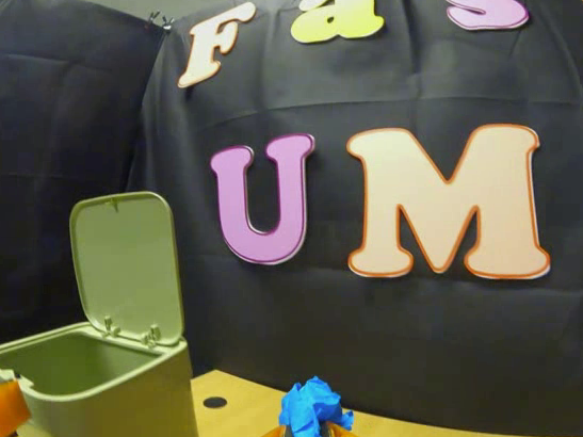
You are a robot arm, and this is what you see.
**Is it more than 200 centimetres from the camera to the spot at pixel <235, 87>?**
No

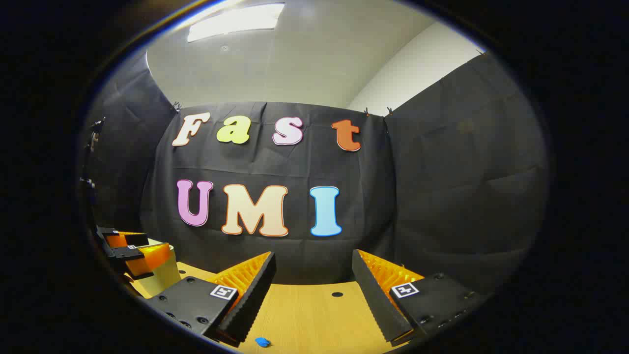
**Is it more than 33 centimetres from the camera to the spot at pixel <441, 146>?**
Yes

